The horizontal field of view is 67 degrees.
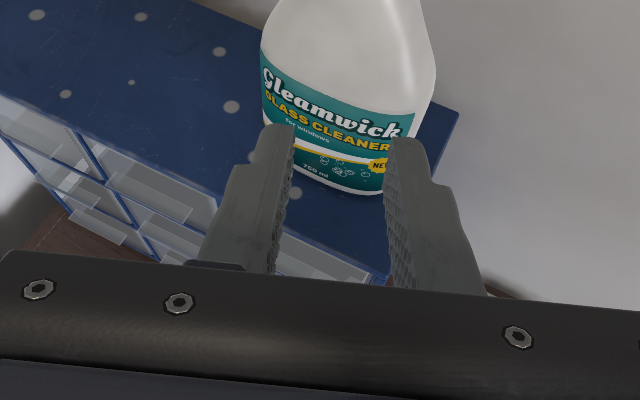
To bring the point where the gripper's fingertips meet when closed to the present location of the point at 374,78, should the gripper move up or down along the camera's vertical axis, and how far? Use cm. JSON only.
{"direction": "up", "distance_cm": 4.8}

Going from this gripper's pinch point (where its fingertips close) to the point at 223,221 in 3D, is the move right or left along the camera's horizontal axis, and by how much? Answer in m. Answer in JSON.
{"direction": "left", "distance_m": 0.029}

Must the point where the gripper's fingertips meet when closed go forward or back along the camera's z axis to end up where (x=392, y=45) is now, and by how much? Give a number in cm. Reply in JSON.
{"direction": "forward", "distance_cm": 7.1}

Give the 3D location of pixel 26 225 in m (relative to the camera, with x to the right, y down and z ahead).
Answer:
(-0.440, 0.038, 0.723)

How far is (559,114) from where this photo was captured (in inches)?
15.14

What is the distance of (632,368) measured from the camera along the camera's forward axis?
0.226 feet

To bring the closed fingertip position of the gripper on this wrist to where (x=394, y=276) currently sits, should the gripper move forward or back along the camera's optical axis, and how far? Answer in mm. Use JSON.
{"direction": "back", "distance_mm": 40}

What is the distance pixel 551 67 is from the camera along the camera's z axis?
1.161ft

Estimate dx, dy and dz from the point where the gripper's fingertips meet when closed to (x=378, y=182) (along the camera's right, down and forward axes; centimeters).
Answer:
(3.3, 0.3, 16.6)

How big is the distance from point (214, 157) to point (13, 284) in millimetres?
292

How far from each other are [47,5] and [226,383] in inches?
18.15

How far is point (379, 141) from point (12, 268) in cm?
23.1

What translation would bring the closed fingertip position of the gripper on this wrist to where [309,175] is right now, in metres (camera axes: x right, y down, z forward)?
(-0.014, -0.003, 0.186)

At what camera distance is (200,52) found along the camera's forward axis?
1.327 feet

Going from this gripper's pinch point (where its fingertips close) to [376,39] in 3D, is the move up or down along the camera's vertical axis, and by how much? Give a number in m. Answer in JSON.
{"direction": "up", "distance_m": 0.063}

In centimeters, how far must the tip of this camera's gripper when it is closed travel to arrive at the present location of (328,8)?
10.0

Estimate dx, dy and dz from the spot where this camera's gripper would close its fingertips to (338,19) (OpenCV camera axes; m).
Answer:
(0.002, -0.072, 0.067)

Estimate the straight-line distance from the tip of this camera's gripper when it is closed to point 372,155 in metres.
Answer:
0.139

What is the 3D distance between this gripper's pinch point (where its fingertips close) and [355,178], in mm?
165

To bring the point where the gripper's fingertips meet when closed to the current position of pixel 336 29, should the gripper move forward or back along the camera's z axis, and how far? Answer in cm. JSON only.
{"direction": "forward", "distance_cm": 7.3}
